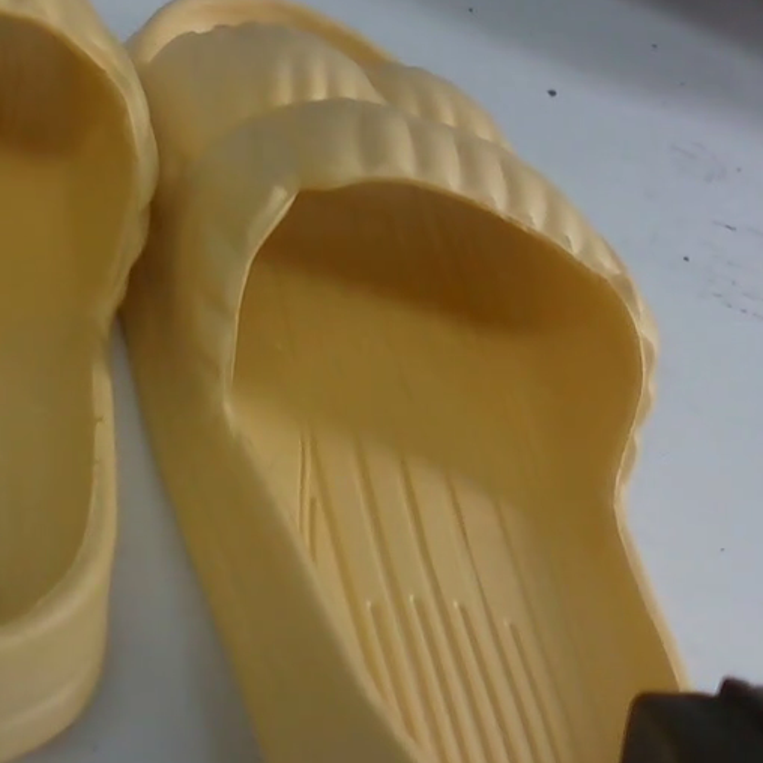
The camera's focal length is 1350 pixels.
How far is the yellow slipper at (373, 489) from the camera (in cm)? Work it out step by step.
Real span ≈ 9.3 cm
Opposite edges: (174, 507), (630, 466)
Span in pixels = √((630 - 174)² + (507 - 466)²) = 458 px
Distance = focal length × real span / span in pixels = 1350 × 9.3 / 458 = 27.4 cm
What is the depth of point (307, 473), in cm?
26.3
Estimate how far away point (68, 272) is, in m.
0.267
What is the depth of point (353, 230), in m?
0.302
